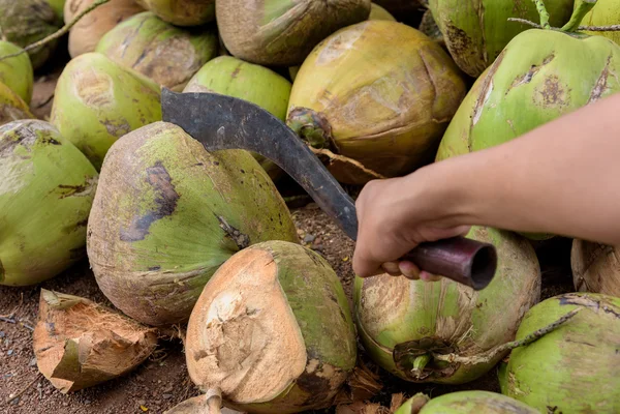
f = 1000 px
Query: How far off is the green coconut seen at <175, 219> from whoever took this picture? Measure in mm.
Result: Estimated at 1084 mm.
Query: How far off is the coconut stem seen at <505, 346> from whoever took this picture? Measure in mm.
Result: Estimated at 922 mm.
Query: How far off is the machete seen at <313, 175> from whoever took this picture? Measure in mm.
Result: Estimated at 968 mm.
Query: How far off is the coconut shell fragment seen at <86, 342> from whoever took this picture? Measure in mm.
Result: Estimated at 1097 mm.
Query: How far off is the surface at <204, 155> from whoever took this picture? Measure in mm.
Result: Estimated at 1121 mm.
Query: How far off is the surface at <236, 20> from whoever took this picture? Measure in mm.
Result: Estimated at 1374 mm.
